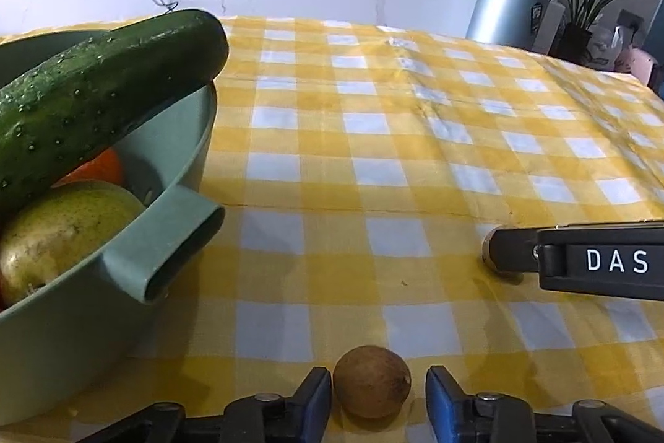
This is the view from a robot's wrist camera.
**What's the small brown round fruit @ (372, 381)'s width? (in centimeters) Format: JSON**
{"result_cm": 2.7}

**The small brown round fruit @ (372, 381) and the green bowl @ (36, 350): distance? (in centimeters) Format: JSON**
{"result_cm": 10.6}

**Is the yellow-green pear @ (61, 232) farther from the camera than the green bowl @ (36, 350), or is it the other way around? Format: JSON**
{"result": "yellow-green pear"}

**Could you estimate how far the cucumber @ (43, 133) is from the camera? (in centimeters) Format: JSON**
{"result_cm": 10.7}

